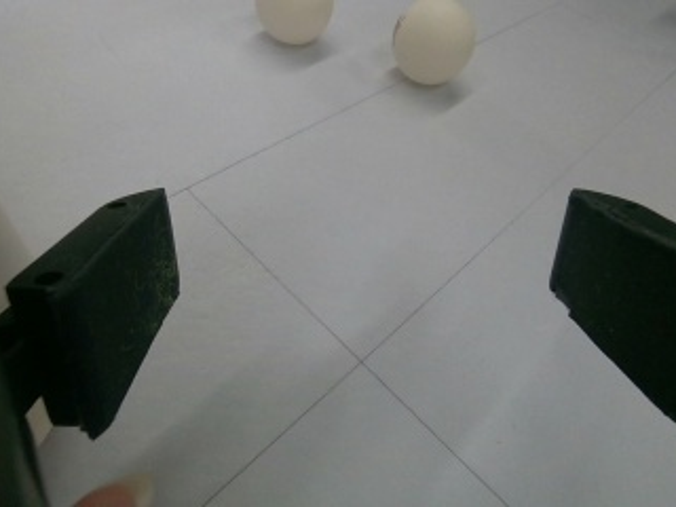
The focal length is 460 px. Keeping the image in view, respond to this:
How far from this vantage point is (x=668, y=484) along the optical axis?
0.422 feet

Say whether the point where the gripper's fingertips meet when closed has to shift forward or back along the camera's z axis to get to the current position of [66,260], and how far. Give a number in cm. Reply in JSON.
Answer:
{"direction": "back", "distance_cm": 3.9}

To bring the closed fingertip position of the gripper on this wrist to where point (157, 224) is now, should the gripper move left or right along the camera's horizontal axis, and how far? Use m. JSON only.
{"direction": "left", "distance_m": 0.039}

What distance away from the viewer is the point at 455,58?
214 millimetres

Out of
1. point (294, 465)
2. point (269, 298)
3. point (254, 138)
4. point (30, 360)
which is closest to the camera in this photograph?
point (30, 360)

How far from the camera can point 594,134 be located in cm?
23.3

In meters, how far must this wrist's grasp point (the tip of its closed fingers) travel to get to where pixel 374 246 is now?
0.060

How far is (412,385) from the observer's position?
0.137m

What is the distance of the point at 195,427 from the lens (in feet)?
0.396

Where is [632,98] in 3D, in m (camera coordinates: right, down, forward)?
(0.168, -0.088, 0.260)

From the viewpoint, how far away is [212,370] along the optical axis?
0.429 feet

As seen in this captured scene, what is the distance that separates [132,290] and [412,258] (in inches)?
4.21

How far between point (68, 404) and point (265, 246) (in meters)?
0.096

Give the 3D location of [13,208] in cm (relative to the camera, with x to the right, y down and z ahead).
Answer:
(-11.1, -1.6, 15.6)

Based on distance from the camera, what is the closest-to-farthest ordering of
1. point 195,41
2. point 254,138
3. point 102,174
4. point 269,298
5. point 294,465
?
point 294,465 < point 269,298 < point 102,174 < point 254,138 < point 195,41

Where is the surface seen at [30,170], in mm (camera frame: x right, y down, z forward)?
(-114, -31, 168)

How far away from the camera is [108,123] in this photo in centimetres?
18.9

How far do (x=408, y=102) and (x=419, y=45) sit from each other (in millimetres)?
26

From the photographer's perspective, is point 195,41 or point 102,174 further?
point 195,41

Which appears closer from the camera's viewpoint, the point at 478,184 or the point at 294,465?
the point at 294,465

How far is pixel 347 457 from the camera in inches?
4.80

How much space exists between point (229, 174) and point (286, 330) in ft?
0.235

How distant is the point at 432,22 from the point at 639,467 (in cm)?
19.0

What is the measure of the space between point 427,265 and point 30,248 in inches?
5.22

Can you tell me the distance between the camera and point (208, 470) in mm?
115

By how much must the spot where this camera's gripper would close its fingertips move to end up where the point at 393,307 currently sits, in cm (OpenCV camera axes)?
(1.4, 2.2, 4.5)

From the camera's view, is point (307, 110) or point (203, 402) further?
point (307, 110)
